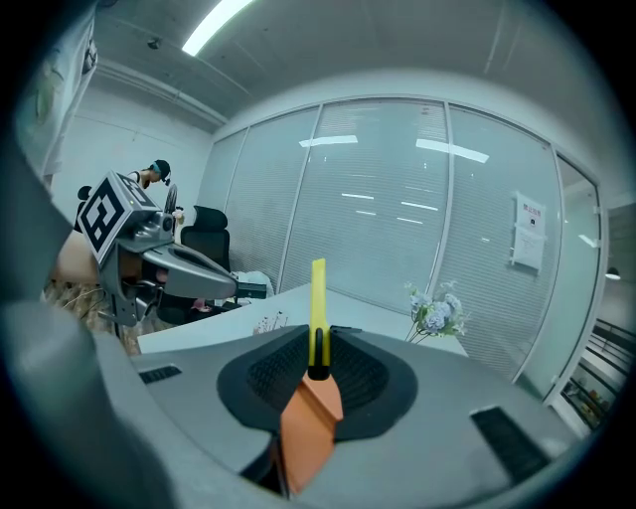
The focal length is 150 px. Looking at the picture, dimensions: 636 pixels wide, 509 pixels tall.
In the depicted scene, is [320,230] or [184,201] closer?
[320,230]

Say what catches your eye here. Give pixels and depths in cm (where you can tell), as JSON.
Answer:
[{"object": "box", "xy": [306, 423]}, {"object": "knife", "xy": [318, 303], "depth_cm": 12.4}]

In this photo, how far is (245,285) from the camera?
1.093m

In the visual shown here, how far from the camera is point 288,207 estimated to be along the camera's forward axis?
4.115ft

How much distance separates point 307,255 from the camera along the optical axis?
117.3cm

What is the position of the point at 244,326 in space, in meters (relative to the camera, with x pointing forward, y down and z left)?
(0.471, 0.267, 0.260)

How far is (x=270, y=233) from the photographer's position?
134.4cm

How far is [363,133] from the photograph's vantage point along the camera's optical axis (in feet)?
3.179

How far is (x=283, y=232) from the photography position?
127.4 cm

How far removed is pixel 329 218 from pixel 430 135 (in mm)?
978

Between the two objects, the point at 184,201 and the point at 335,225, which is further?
the point at 184,201

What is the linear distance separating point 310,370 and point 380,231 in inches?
37.82

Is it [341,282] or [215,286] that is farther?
[341,282]

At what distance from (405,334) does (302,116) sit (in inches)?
77.61

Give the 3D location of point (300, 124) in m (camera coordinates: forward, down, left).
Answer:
(1.228, -1.268, 0.174)

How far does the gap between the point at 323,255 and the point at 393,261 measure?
490 mm

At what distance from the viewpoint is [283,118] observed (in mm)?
1331

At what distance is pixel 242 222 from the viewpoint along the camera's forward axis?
1.535 metres
